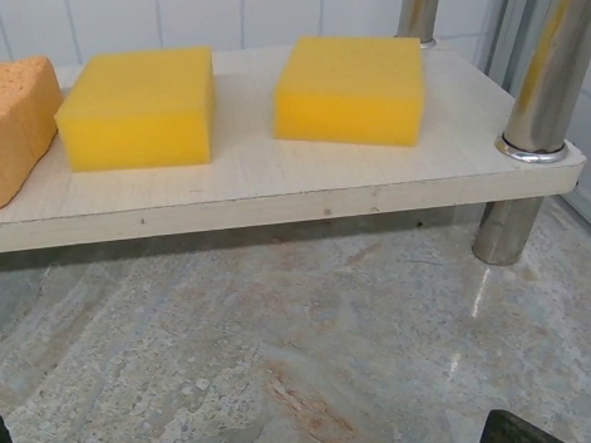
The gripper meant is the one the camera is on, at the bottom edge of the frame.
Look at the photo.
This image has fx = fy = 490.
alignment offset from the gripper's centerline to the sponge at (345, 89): right by 5 cm / up by 4 cm
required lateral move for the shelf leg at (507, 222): right
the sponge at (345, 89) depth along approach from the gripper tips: 18 cm
